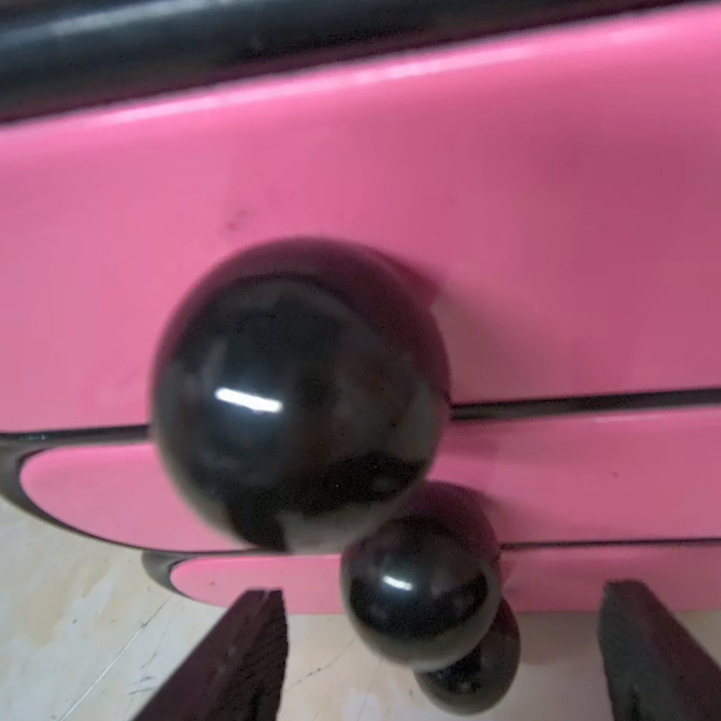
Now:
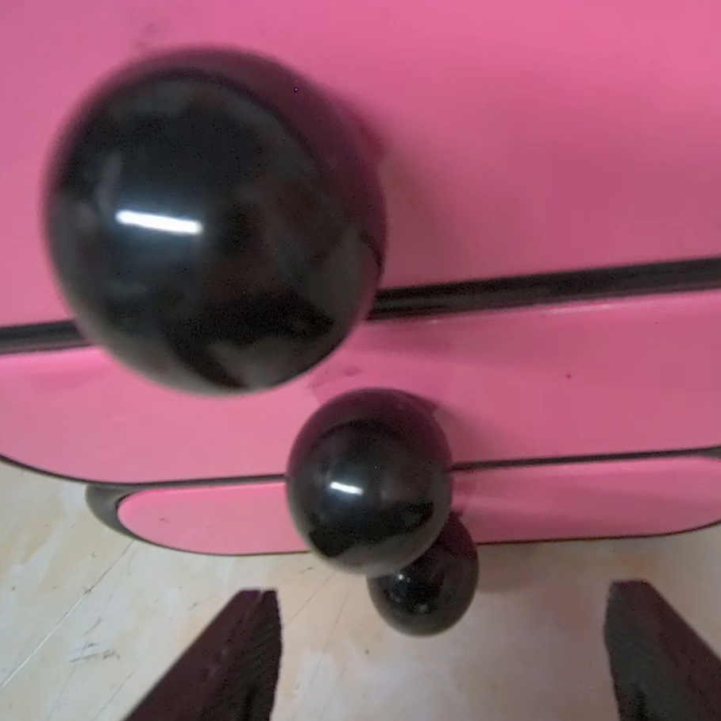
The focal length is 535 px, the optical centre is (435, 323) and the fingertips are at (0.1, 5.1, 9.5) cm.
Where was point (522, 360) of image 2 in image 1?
[570, 460]
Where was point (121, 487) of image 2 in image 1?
[175, 554]
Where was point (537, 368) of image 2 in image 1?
[584, 467]
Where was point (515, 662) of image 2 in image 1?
[557, 708]
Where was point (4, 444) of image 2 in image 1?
[74, 517]
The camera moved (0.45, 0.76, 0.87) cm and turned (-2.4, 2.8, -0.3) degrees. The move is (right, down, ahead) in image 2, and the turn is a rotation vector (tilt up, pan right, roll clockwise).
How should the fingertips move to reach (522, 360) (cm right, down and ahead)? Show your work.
In image 1: (570, 460)
Lens distortion: small, but non-square pixels can throw off triangulation
Depth by eye: about 8.4 cm
Right of the camera = (x - centre x) * depth / focal length = (522 - 435) * 8.4 / 535 = 1.4 cm
Down from the camera = (y - centre y) * depth / focal length = (360 - 323) * 8.4 / 535 = 0.6 cm
From the fingertips = (right, down, depth) - fingertips = (1.4, 0.6, 8.4) - (0.1, 5.1, 9.5) = (1.3, -4.5, -1.1) cm
Would closing now pinch that exact spot? no
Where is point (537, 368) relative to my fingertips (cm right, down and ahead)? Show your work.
In image 1: (584, 467)
Lens distortion: small, but non-square pixels can throw off triangulation
Depth by eye: about 8.6 cm
Right of the camera = (x - centre x) * depth / focal length = (537 - 435) * 8.6 / 535 = 1.6 cm
Down from the camera = (y - centre y) * depth / focal length = (368 - 323) * 8.6 / 535 = 0.7 cm
From the fingertips = (right, down, depth) - fingertips = (1.6, 0.7, 8.6) - (0.1, 5.1, 9.5) = (1.5, -4.4, -0.9) cm
Would closing now pinch that exact spot? no
